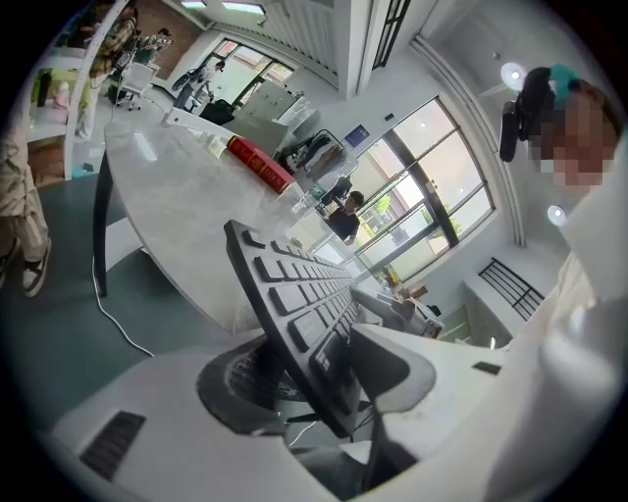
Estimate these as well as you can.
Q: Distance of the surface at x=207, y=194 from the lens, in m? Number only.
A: 0.22
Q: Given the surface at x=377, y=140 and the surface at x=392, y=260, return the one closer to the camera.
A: surface at x=377, y=140
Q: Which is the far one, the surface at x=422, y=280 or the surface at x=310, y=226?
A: surface at x=422, y=280
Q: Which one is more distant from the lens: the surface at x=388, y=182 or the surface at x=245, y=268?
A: surface at x=388, y=182
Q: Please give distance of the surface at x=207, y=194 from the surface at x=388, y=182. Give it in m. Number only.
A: 3.67
